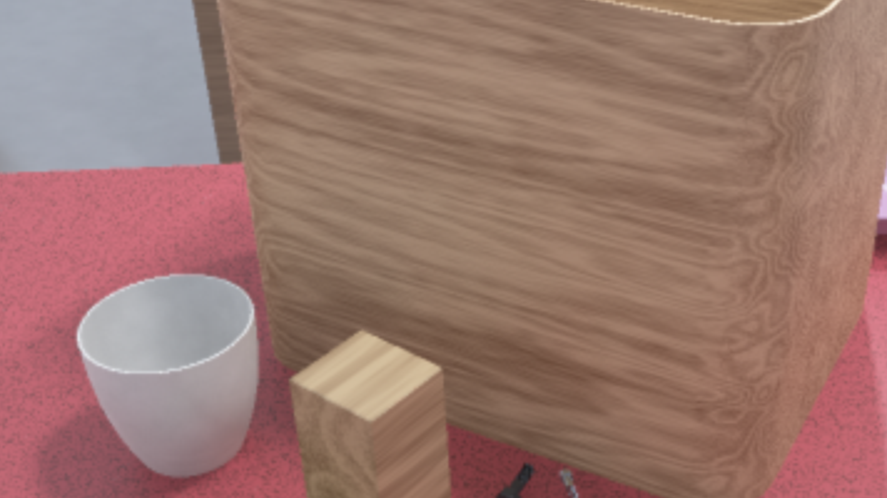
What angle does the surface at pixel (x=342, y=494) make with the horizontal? 90°
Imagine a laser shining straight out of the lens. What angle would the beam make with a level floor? 32°
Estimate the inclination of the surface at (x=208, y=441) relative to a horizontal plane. 75°
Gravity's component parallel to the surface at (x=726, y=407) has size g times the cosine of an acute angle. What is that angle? 0°
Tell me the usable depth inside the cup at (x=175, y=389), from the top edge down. 88 mm
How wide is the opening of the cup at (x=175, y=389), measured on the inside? 96 mm
